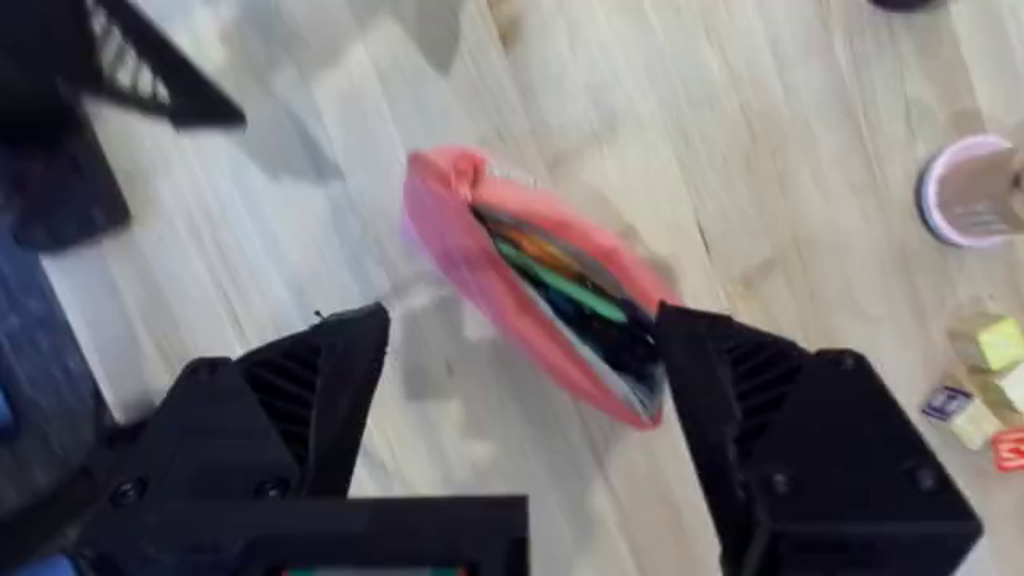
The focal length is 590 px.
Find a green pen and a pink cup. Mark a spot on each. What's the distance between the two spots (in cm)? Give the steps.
Green pen: at (564, 287), depth ≈ 38.2 cm
Pink cup: at (968, 189), depth ≈ 40.0 cm
Gap in the image plane ≈ 28.7 cm
Depth gap = 40.0 - 38.2 = 1.8 cm
Total distance = √(gap in the image plane² + depth gap²) = √(28.7² + 1.8²) = 28.8 cm
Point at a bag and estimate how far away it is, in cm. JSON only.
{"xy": [479, 263], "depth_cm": 35.3}
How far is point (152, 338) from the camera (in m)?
0.422
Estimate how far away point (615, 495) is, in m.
0.445
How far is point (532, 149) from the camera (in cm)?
42.3
